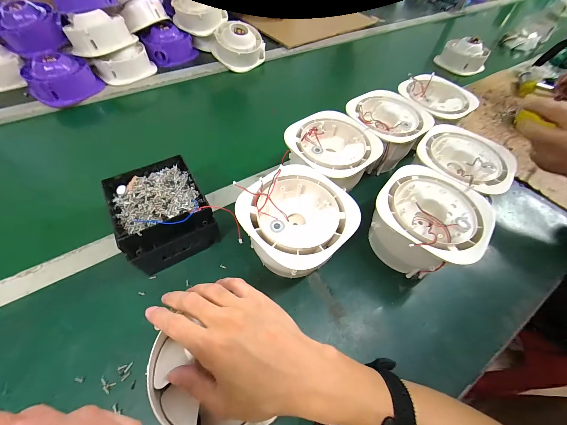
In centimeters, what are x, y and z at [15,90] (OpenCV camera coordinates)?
(-64.8, -29.5, 58.1)

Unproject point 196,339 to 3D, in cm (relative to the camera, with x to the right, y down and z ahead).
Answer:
(-6.8, 9.9, 18.7)

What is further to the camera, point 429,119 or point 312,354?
point 429,119

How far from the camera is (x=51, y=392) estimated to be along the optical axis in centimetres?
26.6

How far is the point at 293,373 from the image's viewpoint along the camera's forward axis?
178 millimetres

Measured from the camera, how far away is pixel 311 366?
185 mm

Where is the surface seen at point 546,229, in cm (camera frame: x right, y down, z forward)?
(49.3, 3.1, 45.0)

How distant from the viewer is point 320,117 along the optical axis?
1.415 feet

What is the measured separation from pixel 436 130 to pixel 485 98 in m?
0.507

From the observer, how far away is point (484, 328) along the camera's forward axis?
345 millimetres

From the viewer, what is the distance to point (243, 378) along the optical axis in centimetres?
17.7

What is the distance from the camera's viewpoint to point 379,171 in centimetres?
48.2

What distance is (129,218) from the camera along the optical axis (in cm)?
32.8

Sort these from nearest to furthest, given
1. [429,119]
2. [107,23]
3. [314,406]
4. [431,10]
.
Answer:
[314,406] → [429,119] → [107,23] → [431,10]

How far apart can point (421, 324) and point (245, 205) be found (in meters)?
0.306

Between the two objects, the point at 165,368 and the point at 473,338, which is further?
the point at 473,338

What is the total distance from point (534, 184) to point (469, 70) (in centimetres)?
52.9

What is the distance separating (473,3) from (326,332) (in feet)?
7.063

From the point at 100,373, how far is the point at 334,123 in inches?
18.99

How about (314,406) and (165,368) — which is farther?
(165,368)

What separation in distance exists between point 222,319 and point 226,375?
39 mm

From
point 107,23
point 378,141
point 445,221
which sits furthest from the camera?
point 107,23

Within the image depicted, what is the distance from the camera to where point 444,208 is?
32.7 centimetres
